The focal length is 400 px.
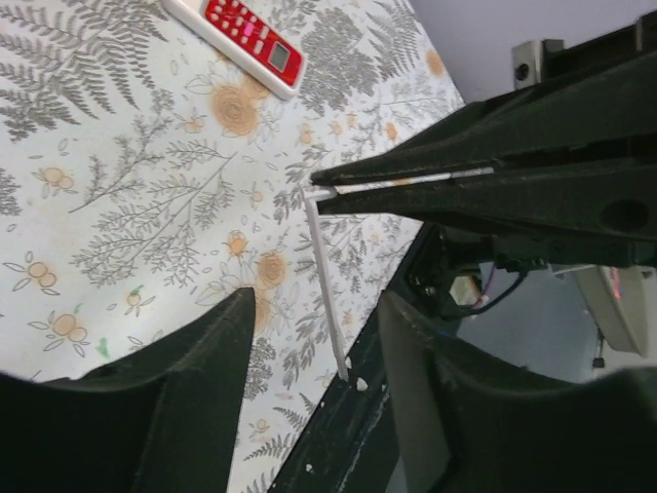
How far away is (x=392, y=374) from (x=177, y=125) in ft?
0.892

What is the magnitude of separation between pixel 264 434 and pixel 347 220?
215 millimetres

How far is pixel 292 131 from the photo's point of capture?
387mm

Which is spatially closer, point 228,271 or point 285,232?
point 228,271

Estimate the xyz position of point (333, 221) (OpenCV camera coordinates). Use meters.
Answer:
(0.013, -0.029, 0.403)

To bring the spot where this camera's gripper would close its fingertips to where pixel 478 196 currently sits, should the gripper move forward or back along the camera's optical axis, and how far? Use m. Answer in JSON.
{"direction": "back", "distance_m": 0.042}

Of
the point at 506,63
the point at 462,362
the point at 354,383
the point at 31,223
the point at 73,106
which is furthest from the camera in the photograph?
the point at 506,63

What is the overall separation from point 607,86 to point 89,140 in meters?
0.287

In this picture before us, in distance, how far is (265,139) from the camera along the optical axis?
365 mm

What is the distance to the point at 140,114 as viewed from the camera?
0.295 meters

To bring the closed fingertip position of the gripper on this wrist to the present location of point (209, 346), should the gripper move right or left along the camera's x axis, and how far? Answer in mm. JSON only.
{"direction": "left", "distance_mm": 23}

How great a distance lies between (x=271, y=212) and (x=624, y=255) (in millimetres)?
273

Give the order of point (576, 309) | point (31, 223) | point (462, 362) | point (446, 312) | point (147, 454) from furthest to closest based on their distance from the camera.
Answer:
point (576, 309)
point (446, 312)
point (31, 223)
point (462, 362)
point (147, 454)

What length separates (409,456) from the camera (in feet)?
0.312

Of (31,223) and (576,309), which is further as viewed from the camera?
(576,309)

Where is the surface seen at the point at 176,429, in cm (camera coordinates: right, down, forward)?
(-2.4, 3.0, 6.7)

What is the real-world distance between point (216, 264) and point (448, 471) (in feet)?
0.880

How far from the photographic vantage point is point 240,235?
13.13 inches

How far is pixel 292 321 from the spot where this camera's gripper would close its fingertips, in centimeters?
21.0

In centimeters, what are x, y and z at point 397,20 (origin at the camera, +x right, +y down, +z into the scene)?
(10.4, -30.9, 53.7)

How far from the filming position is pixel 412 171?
112 mm

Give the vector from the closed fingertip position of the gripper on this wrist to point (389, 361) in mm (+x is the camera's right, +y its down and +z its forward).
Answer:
(22, 15, -29)

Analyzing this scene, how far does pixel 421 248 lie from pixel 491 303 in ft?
0.462

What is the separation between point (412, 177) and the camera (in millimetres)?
114

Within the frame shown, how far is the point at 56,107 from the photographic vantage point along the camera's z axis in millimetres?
260

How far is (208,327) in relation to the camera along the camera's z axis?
103 mm

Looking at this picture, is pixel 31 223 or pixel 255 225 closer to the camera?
pixel 31 223
